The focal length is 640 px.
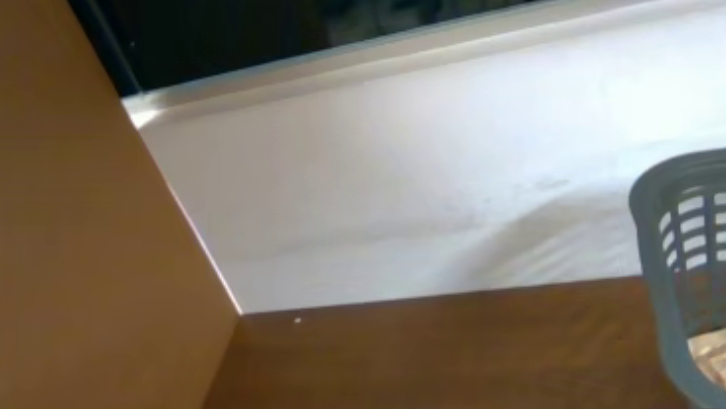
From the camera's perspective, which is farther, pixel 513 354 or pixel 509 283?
pixel 509 283

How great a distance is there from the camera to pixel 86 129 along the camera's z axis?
774 millimetres

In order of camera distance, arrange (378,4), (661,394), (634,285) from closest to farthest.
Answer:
(661,394)
(378,4)
(634,285)

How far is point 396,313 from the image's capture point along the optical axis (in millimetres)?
949

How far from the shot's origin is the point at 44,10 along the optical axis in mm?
736

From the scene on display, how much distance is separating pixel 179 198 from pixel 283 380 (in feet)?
0.988

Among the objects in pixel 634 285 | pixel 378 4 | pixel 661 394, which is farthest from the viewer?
pixel 634 285

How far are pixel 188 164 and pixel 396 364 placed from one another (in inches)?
15.54

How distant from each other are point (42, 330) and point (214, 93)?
1.152ft

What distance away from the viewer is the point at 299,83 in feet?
2.592

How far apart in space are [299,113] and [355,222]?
177 mm

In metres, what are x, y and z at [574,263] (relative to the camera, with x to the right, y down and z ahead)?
(0.289, 0.081, 0.874)

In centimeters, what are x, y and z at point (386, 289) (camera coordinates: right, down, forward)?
(3.6, 12.8, 96.3)

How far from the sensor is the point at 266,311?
104.1 cm

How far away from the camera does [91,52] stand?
0.803 metres

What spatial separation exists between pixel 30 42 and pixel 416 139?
45.2 centimetres

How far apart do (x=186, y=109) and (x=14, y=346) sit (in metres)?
0.354

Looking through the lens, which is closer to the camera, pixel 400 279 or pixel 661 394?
pixel 661 394

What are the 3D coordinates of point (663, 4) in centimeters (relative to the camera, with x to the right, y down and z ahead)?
(30.9, -20.5, 66.1)

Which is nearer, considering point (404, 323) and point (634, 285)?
point (634, 285)

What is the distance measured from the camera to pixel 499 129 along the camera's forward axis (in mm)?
774

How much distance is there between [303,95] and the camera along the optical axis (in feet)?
2.605

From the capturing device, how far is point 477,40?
0.719 meters
